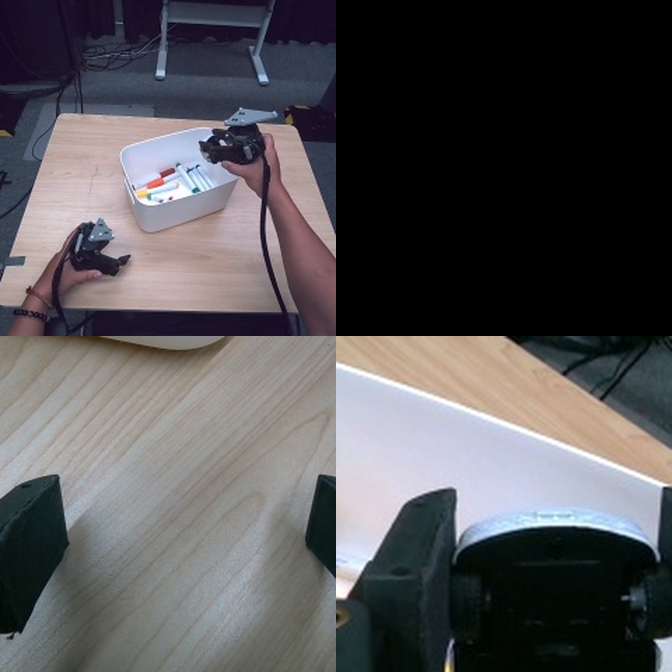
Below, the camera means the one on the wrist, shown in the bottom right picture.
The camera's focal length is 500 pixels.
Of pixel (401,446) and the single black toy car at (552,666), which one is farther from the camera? pixel (401,446)
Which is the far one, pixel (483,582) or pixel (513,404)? pixel (513,404)
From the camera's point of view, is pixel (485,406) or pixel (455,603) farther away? pixel (485,406)
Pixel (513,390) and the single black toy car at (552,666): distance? 41.0 centimeters
